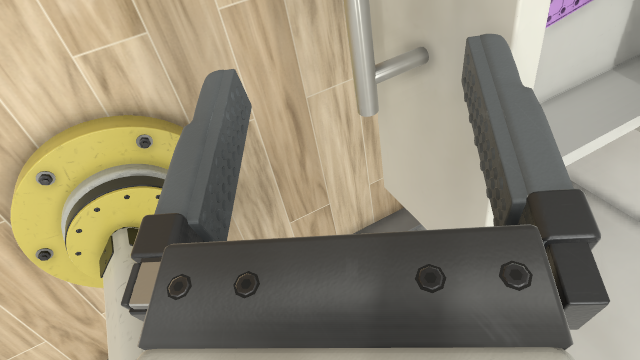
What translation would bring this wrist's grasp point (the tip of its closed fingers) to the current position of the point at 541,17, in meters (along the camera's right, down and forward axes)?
(0.080, -0.032, 0.036)

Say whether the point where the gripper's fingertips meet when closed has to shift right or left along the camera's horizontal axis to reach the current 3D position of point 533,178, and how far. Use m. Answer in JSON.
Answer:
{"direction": "right", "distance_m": 0.035}

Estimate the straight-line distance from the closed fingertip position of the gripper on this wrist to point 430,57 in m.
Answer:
0.108

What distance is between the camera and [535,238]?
66 millimetres

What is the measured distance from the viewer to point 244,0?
0.658m

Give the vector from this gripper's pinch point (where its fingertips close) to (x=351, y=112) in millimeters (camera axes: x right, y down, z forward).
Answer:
(61, -116, 759)

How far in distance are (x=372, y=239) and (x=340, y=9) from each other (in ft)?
2.447

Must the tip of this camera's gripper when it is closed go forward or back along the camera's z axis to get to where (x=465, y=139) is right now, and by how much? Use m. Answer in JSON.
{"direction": "forward", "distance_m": 0.093}

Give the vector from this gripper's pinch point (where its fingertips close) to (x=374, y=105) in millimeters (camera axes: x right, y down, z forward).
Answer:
(20, -7, 91)

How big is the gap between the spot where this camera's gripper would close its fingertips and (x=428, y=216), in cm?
19.8

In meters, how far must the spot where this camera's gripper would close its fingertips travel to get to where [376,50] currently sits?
0.152

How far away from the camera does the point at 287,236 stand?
3.310 ft

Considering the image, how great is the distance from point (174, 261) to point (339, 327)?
3.4 centimetres

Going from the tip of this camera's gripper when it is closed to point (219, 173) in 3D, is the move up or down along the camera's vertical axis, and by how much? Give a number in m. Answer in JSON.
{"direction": "down", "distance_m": 0.031}

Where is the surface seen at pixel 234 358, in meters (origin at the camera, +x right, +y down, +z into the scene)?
(-0.014, 0.028, 0.063)

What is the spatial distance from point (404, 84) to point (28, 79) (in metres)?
0.589

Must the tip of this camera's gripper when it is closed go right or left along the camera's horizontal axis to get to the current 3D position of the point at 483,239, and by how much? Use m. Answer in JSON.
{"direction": "right", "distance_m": 0.018}

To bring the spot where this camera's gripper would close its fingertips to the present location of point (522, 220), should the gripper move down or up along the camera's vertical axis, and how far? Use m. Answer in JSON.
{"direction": "down", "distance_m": 0.042}

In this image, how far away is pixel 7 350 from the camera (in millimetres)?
823

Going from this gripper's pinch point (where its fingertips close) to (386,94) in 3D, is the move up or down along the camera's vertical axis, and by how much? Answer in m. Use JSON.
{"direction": "up", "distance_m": 0.026}
